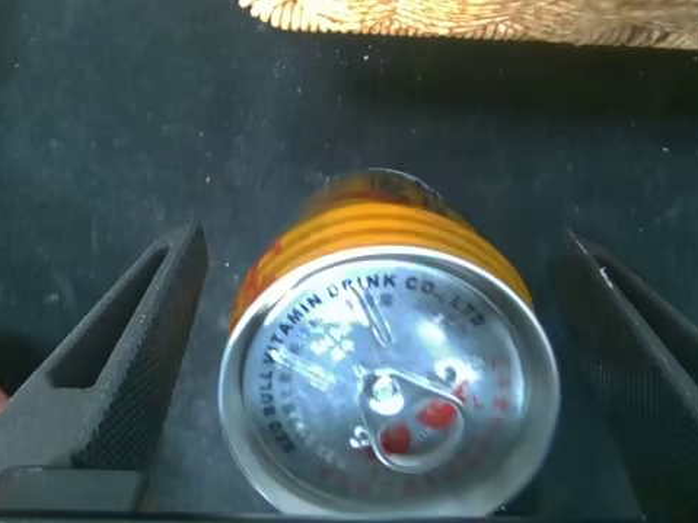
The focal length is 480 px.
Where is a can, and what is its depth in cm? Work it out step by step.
Position in the image: (389, 378)
Edge pixels: (228, 343), (548, 343)
Size in the image = 548 − 228 = 320 px
Actual size ≈ 5.5 cm
Distance = focal length × actual size / size in the image = 480 × 5.5 / 320 = 8.2 cm
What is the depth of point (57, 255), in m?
0.171
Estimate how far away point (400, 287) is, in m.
0.078
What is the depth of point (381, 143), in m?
0.155
